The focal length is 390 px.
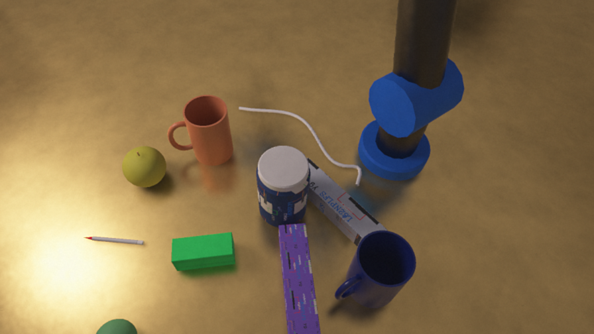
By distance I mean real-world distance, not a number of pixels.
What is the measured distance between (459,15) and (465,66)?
0.678 feet

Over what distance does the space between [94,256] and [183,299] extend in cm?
16.9

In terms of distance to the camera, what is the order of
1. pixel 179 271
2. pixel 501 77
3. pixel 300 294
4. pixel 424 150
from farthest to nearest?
pixel 501 77
pixel 424 150
pixel 179 271
pixel 300 294

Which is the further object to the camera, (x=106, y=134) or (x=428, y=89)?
(x=106, y=134)

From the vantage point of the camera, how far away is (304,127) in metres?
0.807

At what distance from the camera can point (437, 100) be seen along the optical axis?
60.1 centimetres

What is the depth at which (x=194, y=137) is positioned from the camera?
2.234ft

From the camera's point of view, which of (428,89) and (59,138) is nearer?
(428,89)

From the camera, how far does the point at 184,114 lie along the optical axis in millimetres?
664

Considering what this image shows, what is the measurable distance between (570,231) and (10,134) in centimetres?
107.3

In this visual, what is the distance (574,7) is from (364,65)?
0.676 meters

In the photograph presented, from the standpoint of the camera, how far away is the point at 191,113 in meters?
0.704

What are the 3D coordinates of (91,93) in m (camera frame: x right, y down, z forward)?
(-0.442, -0.158, 0.837)

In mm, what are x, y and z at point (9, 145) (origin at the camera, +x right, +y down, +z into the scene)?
(-556, -42, 752)

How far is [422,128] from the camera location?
0.663 m

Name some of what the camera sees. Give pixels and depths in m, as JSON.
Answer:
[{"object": "block", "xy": [203, 251], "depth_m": 0.602}, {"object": "mug", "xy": [382, 266], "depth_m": 0.641}, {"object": "jar", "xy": [282, 185], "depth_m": 0.567}]

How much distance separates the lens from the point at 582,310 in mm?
618

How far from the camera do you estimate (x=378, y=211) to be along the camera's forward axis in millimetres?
703
